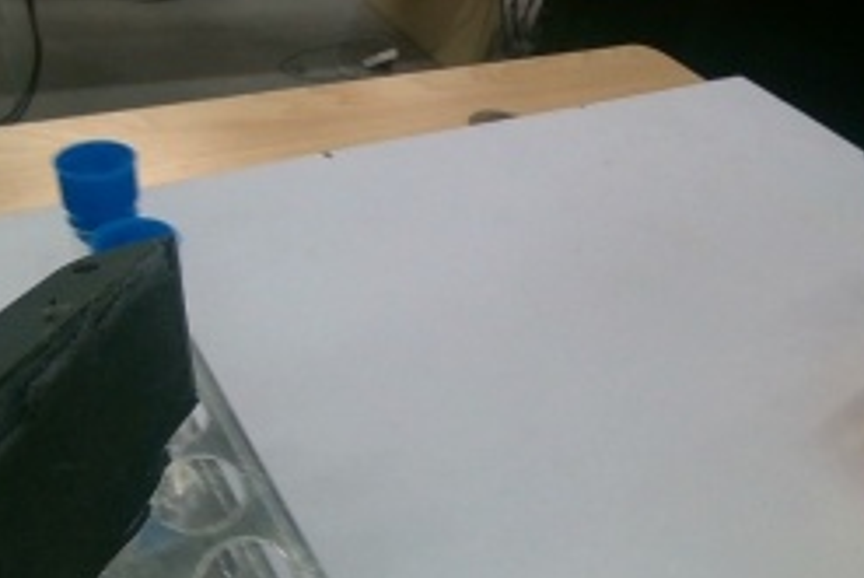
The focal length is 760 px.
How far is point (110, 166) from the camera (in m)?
0.163
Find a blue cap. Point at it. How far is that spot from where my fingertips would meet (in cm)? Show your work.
Where the fingertips would meet: at (549, 262), depth ≈ 11.2 cm
Blue cap: at (92, 162), depth ≈ 16.3 cm
Ahead = object depth − fingertip depth = 16.3 − 11.2 = 5.1 cm
Right of the fingertips ≈ -9.4 cm
Down from the fingertips ≈ -2.0 cm
Straight-line distance = √(ahead² + right² + down²) = √(5.1² + (-9.4)² + (-2.0)²) = 10.9 cm
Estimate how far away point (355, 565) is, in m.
0.236
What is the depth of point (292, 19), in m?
2.104
